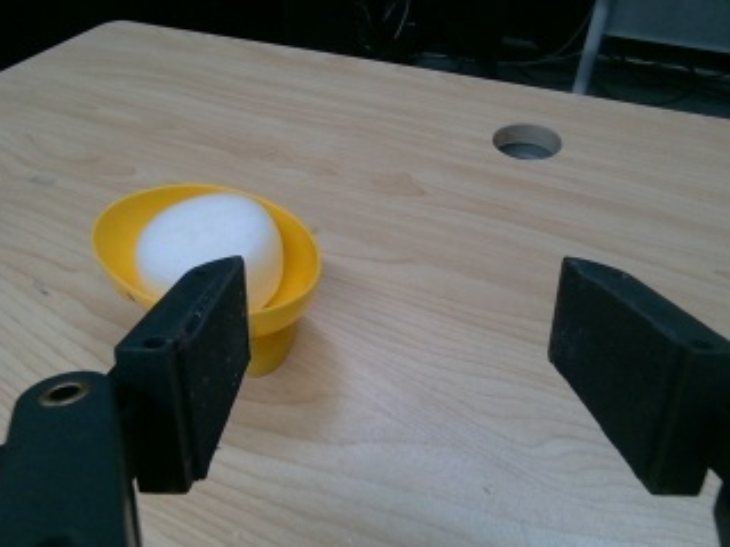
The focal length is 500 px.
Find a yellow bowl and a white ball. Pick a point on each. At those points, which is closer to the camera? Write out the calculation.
Yellow bowl: pixel (126, 215), depth ≈ 25.8 cm
White ball: pixel (217, 226), depth ≈ 22.3 cm
Comparison: 22.3 < 25.8
Closer to the camera: white ball
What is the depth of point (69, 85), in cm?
49.6
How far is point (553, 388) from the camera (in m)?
0.229
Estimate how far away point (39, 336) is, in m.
0.273
